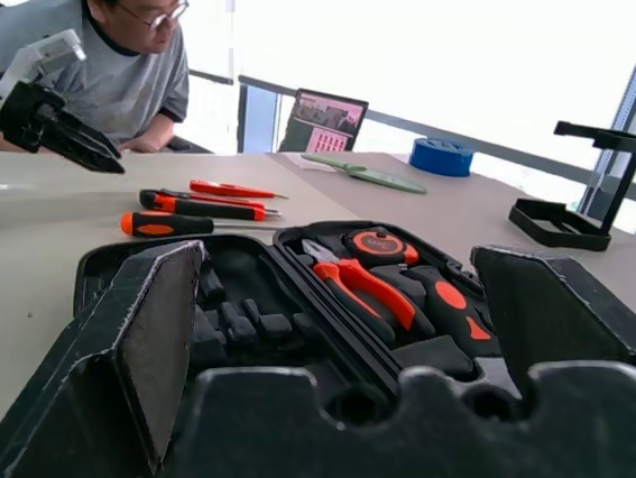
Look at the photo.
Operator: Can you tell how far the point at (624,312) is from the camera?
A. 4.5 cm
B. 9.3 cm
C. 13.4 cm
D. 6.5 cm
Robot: D. 6.5 cm
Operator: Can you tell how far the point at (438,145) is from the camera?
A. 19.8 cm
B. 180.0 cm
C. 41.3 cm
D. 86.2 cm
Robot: D. 86.2 cm
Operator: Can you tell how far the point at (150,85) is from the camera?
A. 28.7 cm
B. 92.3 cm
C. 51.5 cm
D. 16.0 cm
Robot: B. 92.3 cm
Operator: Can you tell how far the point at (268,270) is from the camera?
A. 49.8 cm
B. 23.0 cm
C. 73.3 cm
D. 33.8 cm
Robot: D. 33.8 cm
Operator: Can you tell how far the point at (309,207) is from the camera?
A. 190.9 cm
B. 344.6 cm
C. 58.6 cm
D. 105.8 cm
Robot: C. 58.6 cm
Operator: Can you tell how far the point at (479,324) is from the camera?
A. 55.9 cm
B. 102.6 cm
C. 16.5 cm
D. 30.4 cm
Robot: D. 30.4 cm
